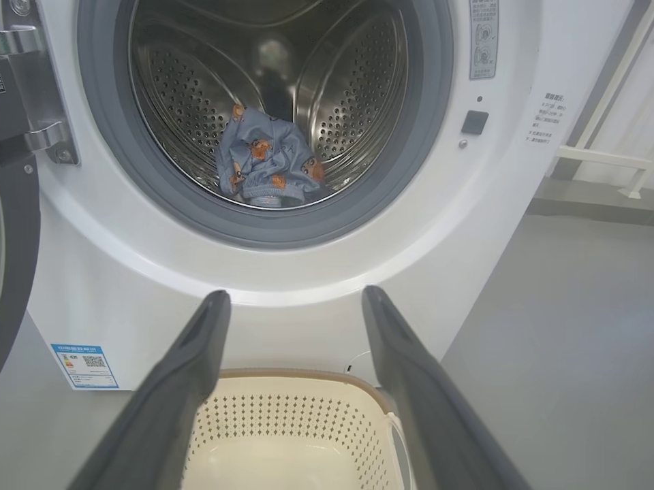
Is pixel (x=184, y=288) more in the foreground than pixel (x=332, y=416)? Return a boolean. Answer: true
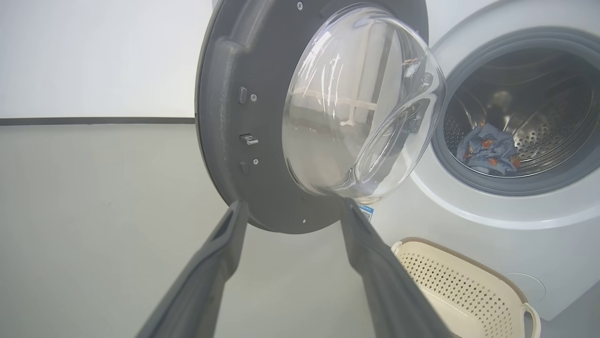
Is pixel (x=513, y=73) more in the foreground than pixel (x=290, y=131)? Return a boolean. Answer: false
